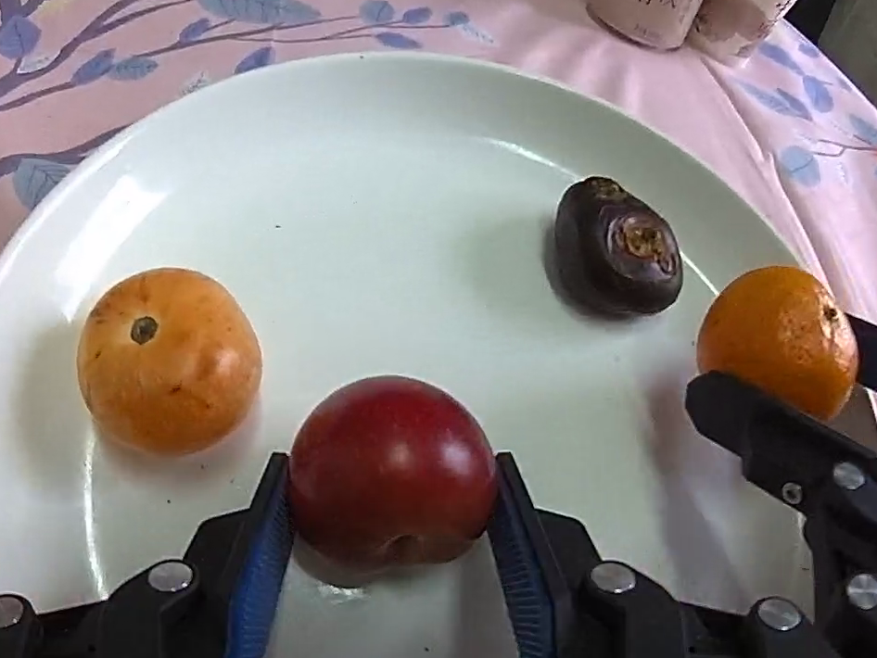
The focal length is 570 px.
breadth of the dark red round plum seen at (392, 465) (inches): 1.6
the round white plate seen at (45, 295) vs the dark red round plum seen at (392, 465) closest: dark red round plum
